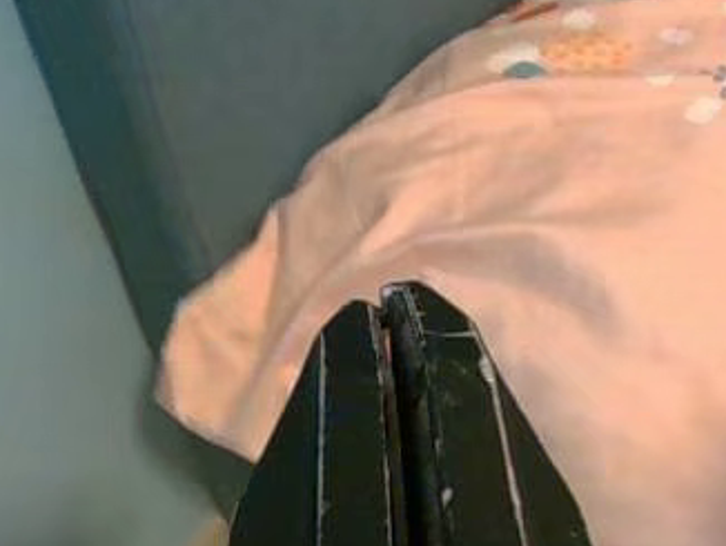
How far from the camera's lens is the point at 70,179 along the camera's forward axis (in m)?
0.53

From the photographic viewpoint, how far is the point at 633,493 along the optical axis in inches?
15.95

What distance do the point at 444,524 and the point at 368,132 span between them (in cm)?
46.4

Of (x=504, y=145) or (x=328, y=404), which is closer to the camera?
(x=328, y=404)

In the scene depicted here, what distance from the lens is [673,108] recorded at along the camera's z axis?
50.2 cm

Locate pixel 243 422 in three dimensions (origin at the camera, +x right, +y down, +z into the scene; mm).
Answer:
(-65, 81, 503)

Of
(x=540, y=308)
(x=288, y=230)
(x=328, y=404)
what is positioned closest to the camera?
(x=328, y=404)

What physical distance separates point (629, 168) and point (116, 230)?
11.72 inches

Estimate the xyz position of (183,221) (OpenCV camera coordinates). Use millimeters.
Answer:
(-97, -28, 491)

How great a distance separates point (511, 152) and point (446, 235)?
0.07 metres

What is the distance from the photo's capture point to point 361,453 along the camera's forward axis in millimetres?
79

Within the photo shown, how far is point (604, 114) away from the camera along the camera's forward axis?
1.654 feet

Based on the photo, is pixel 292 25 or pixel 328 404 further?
pixel 292 25

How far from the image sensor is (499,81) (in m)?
0.53

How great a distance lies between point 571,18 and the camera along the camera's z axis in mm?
578

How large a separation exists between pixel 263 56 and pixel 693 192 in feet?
0.75

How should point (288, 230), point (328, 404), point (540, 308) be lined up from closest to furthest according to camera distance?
point (328, 404), point (540, 308), point (288, 230)

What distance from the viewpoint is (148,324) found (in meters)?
0.63

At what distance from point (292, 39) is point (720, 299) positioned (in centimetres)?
25.0

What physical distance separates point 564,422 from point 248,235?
213mm

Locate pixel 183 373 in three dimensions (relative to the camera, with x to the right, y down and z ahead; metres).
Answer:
(-0.101, 0.056, 0.517)

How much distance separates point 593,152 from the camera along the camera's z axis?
1.591ft

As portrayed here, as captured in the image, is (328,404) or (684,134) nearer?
(328,404)
